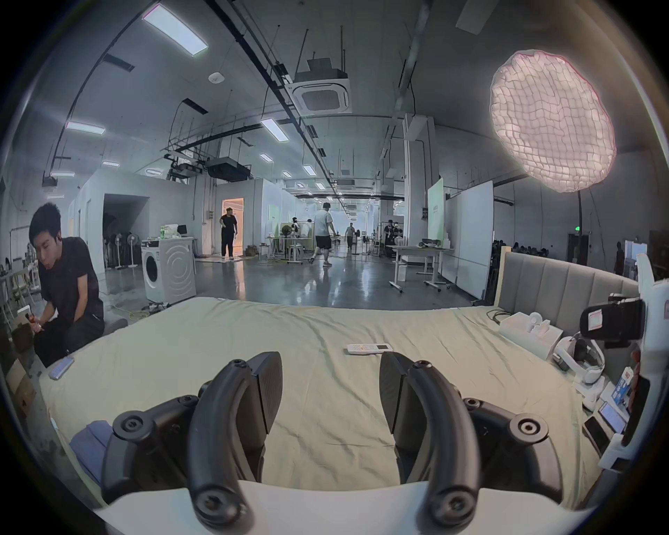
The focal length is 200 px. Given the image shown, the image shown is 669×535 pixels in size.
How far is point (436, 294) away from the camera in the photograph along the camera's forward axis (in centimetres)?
293.3

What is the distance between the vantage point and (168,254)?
184.6cm

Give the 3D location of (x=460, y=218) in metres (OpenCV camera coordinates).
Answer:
(2.389, -0.956, 3.209)

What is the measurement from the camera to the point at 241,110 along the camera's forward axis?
363.1 cm

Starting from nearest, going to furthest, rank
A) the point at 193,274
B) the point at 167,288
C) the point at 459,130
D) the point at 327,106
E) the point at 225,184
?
the point at 167,288
the point at 193,274
the point at 327,106
the point at 459,130
the point at 225,184

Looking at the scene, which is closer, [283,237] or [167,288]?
[167,288]

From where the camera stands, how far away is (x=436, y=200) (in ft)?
12.563

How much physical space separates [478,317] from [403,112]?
6050 mm

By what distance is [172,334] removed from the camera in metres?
0.609

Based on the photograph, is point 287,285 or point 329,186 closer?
point 287,285

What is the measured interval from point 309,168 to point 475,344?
7739 mm

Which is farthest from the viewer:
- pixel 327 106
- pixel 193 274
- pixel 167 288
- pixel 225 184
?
pixel 225 184

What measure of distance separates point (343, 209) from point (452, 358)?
6979 mm

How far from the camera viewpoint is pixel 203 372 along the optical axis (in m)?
0.445

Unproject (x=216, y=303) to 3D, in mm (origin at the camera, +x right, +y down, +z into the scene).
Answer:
(-683, 205, 1001)

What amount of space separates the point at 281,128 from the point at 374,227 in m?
4.521

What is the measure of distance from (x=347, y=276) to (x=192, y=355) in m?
3.843

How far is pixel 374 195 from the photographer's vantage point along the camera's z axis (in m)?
6.881

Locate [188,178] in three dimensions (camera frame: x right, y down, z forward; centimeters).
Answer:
(-556.8, -342.7, 568.7)

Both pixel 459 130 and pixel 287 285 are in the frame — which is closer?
pixel 287 285

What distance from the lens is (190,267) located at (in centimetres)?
222.9

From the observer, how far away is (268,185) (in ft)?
21.887

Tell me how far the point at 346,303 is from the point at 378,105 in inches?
216.73
